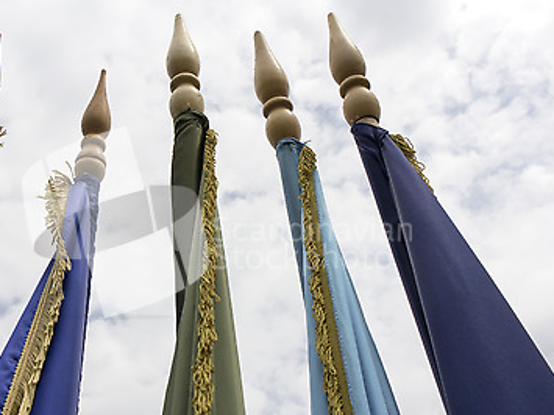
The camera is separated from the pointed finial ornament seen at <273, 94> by 122.5cm.
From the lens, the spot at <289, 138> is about 116.4cm away.
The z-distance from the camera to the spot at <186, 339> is 90.6cm.
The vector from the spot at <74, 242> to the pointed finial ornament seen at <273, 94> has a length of 42.3cm.
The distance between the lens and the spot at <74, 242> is 104.2cm.
